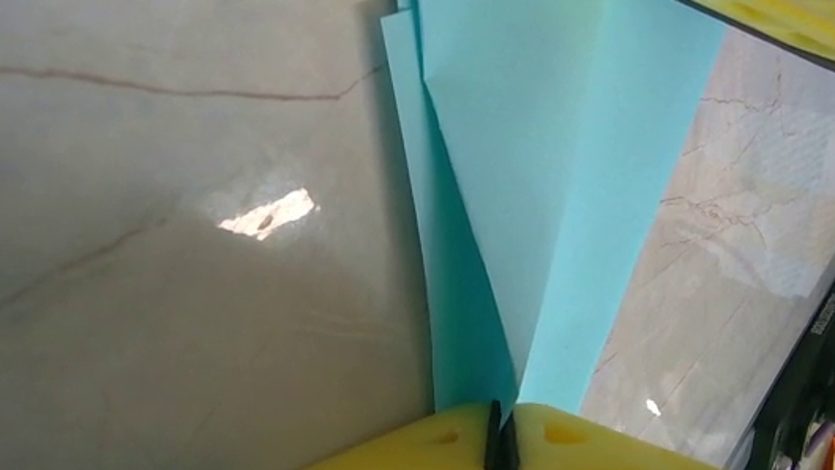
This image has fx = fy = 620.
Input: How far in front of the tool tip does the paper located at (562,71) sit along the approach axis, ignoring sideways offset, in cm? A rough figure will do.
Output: about 2 centimeters
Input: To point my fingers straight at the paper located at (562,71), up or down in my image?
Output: up
